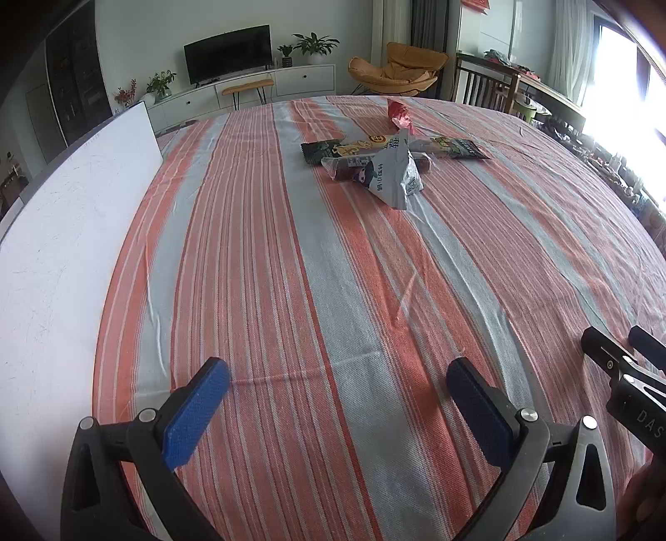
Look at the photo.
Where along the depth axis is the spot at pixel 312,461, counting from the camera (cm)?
Approximately 8.8 centimeters
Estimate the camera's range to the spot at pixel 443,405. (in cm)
Approximately 10.1 centimeters
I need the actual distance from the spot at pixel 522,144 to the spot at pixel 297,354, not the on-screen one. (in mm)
Approximately 511 millimeters
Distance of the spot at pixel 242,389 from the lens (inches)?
Approximately 4.2 inches
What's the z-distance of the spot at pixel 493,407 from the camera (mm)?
Approximately 68 millimeters
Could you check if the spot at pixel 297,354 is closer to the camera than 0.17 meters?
Yes
